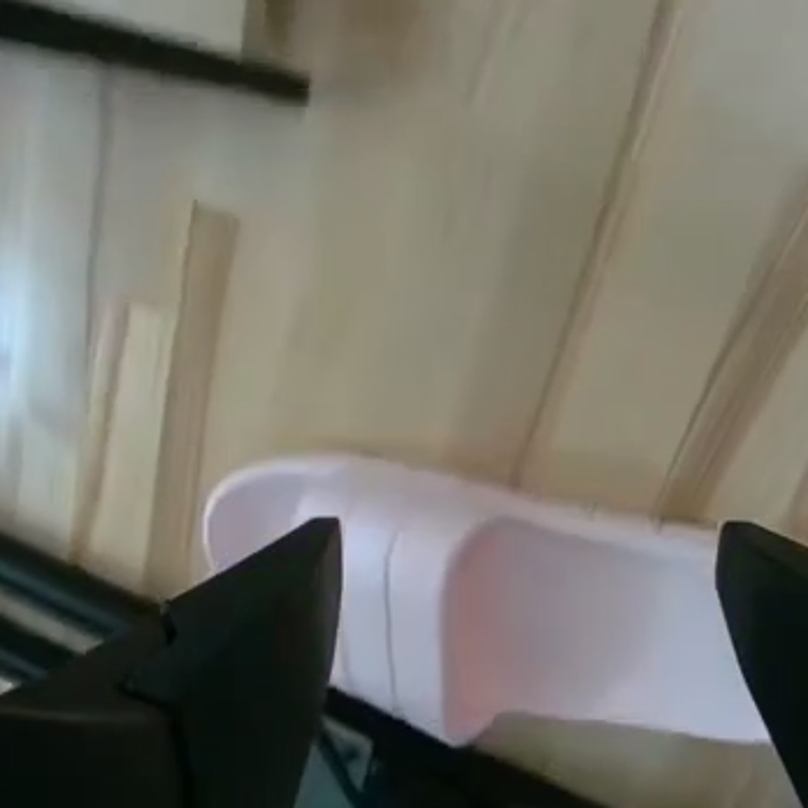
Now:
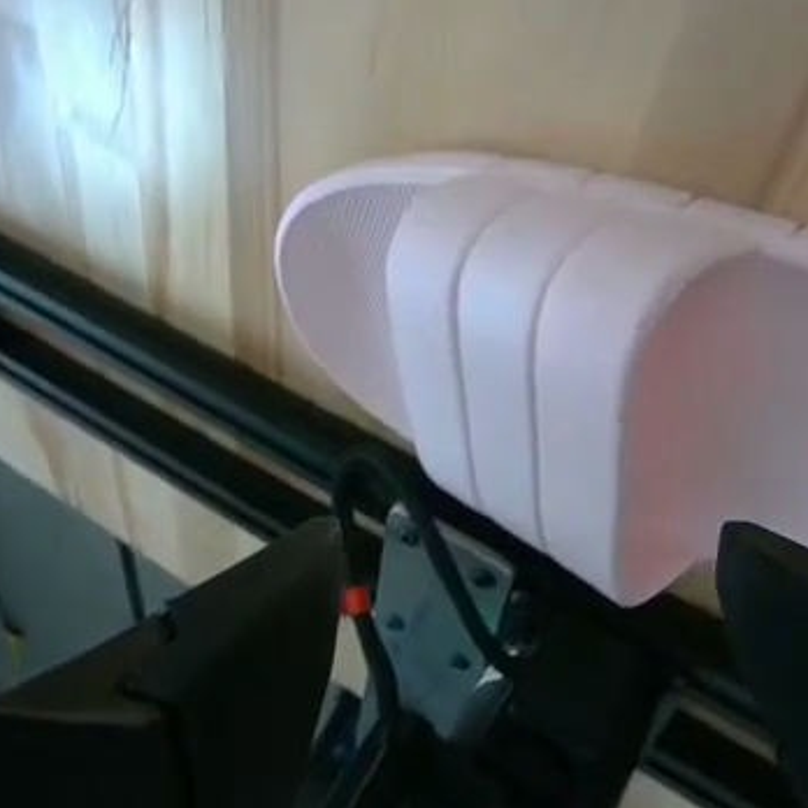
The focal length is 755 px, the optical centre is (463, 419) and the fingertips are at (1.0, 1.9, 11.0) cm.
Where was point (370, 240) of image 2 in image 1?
[281, 512]
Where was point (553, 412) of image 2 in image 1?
[400, 623]
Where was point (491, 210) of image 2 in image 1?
[357, 494]
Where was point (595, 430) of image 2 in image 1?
[426, 628]
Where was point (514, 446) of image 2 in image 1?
[376, 644]
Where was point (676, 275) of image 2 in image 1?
[464, 531]
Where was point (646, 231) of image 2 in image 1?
[445, 506]
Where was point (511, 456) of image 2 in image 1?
[374, 650]
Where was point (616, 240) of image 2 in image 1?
[428, 511]
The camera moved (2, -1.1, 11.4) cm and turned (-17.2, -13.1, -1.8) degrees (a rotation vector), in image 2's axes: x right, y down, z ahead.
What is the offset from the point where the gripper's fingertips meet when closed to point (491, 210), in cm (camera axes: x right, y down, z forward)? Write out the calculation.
In image 1: (357, 494)
Lens distortion: small
Corrected for the turn = (357, 494) rotated by (17.2, 13.1, 1.8) degrees = (533, 264)
Disparity in y = 264 - 210 = 54 px
Pixels from centre = 264 - 419 = -155 px
Depth = (focal length * move down - pixels from centre * move ahead) / disparity = (755 * (-1.1) - (-155) * 11.4) / 54 = (-830.5 - (-1767)) / 54 = 936.5 / 54 = 17.3 cm
Right of the camera = (x - centre x) * depth / focal length = (491 - 463) * 17.3 / 755 = 0.6 cm
Down from the camera = (y - centre y) * depth / focal length = (210 - 419) * 17.3 / 755 = -4.8 cm
From the fingertips = (right, down, depth) - fingertips = (0.6, -4.8, 17.3) - (1.0, 1.9, 11.0) = (-0.4, -6.7, 6.3) cm
Between the fingers? no
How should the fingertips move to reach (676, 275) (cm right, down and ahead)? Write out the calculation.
In image 1: (464, 531)
Lens distortion: small
Corrected for the turn = (464, 531) rotated by (17.2, 13.1, 1.8) degrees = (641, 304)
Disparity in x = 641 - 676 = -35 px
Pixels from centre = 641 - 463 = 178 px
Depth = (focal length * move right - pixels from centre * move ahead) / disparity = (755 * 2 - 178 * 11.4) / (-35) = (1510 - 2029.2) / (-35) = -519.2 / (-35) = 14.8 cm
Right of the camera = (x - centre x) * depth / focal length = (676 - 463) * 14.8 / 755 = 4.2 cm
Down from the camera = (y - centre y) * depth / focal length = (275 - 419) * 14.8 / 755 = -2.8 cm
From the fingertips = (right, down, depth) - fingertips = (4.2, -2.8, 14.8) - (1.0, 1.9, 11.0) = (3.2, -4.7, 3.8) cm
Between the fingers? no
